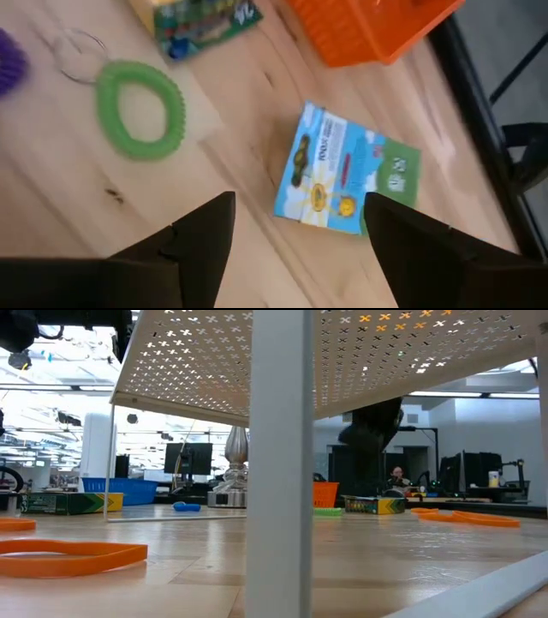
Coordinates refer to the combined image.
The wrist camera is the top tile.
**How far off are the gripper fingertips from the small blue-and-green printed box at [343, 175] (millimetres)? Answer in JSON.**
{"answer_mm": 88}

